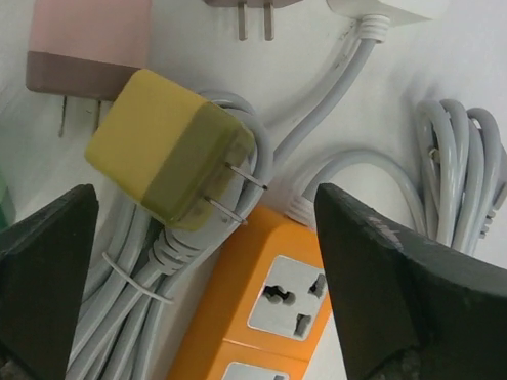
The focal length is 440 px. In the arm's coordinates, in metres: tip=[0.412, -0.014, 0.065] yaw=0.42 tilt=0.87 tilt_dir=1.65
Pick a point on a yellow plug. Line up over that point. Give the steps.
Yellow plug: at (170, 144)
Where the gripper would land: (205, 194)
Error right in the image ~ -0.013 m
Error up in the image ~ 0.018 m
Image right, in the arm's axes = (cos(yaw), sin(yaw)) = (cos(0.42), sin(0.42)) = (0.913, 0.408)
Image up, in the arm's axes = (-sin(yaw), cos(yaw)) = (-0.408, 0.913)
Move = error right * image right + error up * image up = -0.013 * (0.913, 0.408) + 0.018 * (-0.408, 0.913) = (-0.019, 0.011) m
New position = tip + move = (0.412, -0.014) + (-0.019, 0.011) = (0.393, -0.003) m
Distance to move = sqrt((-0.019)**2 + 0.011**2) = 0.022 m
Already lined up (within 0.02 m)? 0.022 >= 0.02, so no
